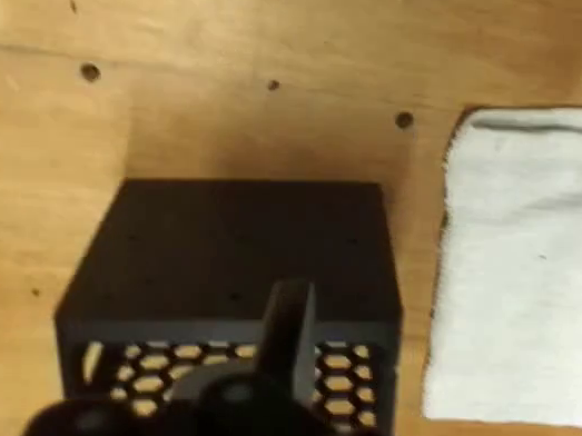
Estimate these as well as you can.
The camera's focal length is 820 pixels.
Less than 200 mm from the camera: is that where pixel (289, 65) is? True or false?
False.
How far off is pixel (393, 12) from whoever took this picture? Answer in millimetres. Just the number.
398
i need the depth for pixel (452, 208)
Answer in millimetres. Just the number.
438
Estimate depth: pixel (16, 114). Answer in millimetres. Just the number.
428
